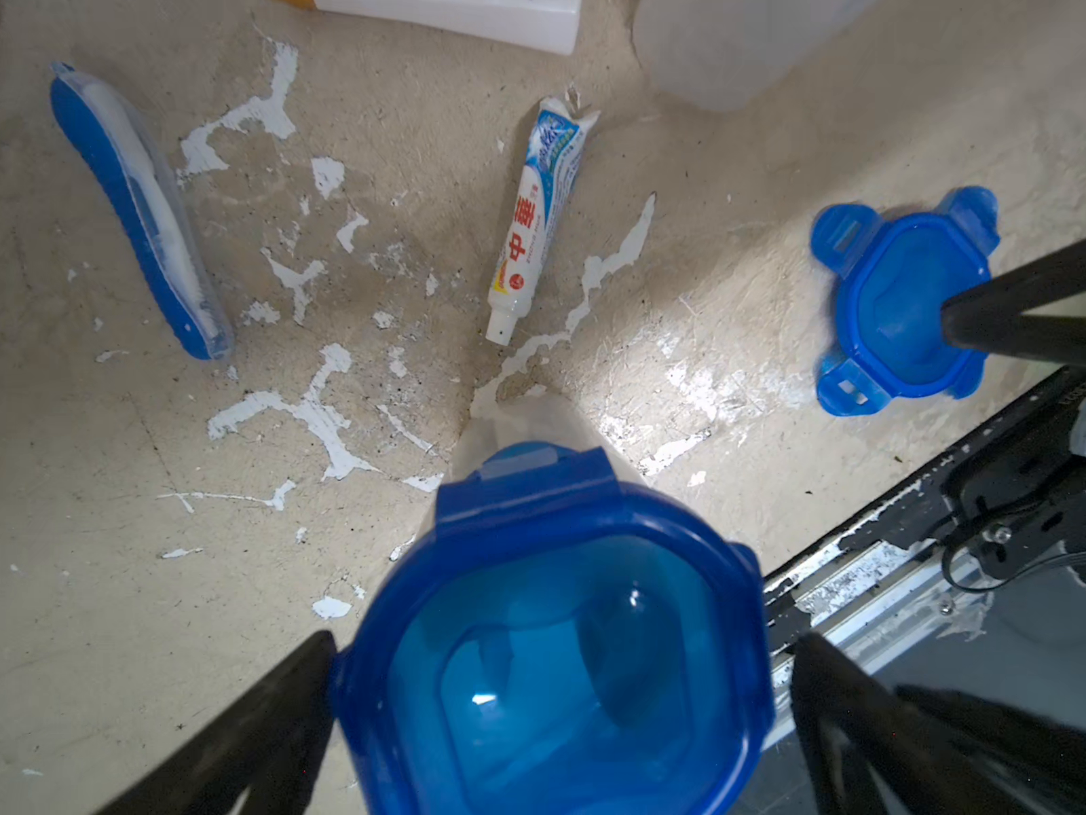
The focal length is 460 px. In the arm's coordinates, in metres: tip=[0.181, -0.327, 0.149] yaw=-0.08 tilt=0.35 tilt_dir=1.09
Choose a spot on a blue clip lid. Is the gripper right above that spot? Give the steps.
Blue clip lid: pixel (560, 635)
Going straight down, the gripper lands at: (567, 661)
Gap right in the picture ≈ -0.003 m
Gap up in the picture ≈ 0.012 m
Picture right, in the arm's axes = (cos(yaw), sin(yaw)) = (cos(-0.08), sin(-0.08)) = (0.997, -0.080)
Picture up, in the arm's axes = (-sin(yaw), cos(yaw)) = (0.080, 0.997)
Move = gap right * picture right + gap up * picture up = -0.003 * (0.997, -0.080) + 0.012 * (0.080, 0.997) = (-0.002, 0.012) m
New position = tip + move = (0.181, -0.327) + (-0.002, 0.012) = (0.179, -0.315) m
Distance to move = sqrt((-0.002)^2 + 0.012^2) = 0.012 m
Lined up (within 0.02 m)? 0.012 < 0.02, so yes
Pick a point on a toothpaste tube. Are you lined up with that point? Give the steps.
Toothpaste tube: pixel (535, 225)
Going straight down, the gripper lands at: (567, 661)
Gap right in the picture ≈ 0.003 m
Gap up in the picture ≈ 0.104 m
Picture right, in the arm's axes = (cos(yaw), sin(yaw)) = (cos(-0.08), sin(-0.08)) = (0.997, -0.080)
Picture up, in the arm's axes = (-sin(yaw), cos(yaw)) = (0.080, 0.997)
Move = gap right * picture right + gap up * picture up = 0.003 * (0.997, -0.080) + 0.104 * (0.080, 0.997) = (0.011, 0.103) m
New position = tip + move = (0.181, -0.327) + (0.011, 0.103) = (0.192, -0.224) m
Distance to move = sqrt(0.011^2 + 0.103^2) = 0.104 m
Lined up (within 0.02 m)? 0.104 >= 0.02, so no
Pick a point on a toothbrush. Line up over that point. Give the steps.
Toothbrush: pixel (138, 210)
Going straight down, the gripper lands at: (567, 661)
Gap right in the picture ≈ -0.150 m
Gap up in the picture ≈ 0.106 m
Picture right, in the arm's axes = (cos(yaw), sin(yaw)) = (cos(-0.08), sin(-0.08)) = (0.997, -0.080)
Picture up, in the arm's axes = (-sin(yaw), cos(yaw)) = (0.080, 0.997)
Move = gap right * picture right + gap up * picture up = -0.150 * (0.997, -0.080) + 0.106 * (0.080, 0.997) = (-0.141, 0.118) m
New position = tip + move = (0.181, -0.327) + (-0.141, 0.118) = (0.040, -0.209) m
Distance to move = sqrt((-0.141)^2 + 0.118^2) = 0.184 m
Lined up before the move (within 0.02 m)? 0.184 >= 0.02, so no
